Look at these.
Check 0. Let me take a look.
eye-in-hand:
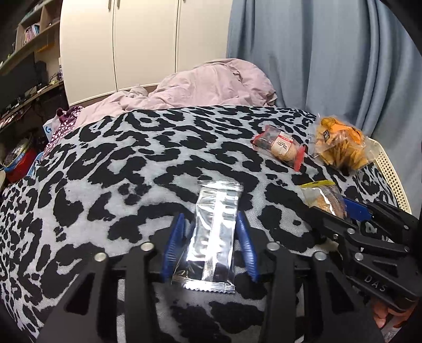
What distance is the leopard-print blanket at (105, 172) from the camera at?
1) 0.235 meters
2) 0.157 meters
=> 2
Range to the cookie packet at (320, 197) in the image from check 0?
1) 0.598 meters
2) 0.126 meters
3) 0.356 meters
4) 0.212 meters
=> 2
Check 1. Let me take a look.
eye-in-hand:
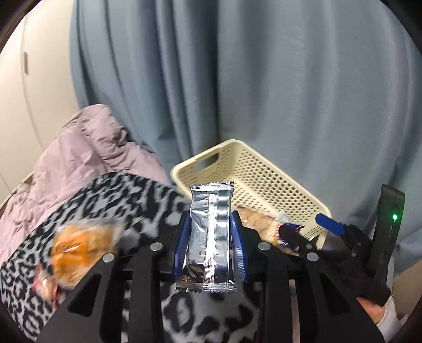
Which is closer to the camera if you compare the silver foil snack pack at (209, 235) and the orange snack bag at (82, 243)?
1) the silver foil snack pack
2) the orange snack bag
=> 1
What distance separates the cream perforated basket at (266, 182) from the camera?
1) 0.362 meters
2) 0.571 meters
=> 1
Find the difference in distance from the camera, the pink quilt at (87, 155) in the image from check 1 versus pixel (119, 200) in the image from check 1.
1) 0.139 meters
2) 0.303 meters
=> 2
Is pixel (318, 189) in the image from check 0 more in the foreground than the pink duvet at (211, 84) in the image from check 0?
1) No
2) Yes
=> 2
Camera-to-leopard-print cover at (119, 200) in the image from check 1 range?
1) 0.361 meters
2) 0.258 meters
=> 2
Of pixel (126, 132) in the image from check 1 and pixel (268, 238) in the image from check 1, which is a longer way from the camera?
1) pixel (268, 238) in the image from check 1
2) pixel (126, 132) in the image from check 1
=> 2
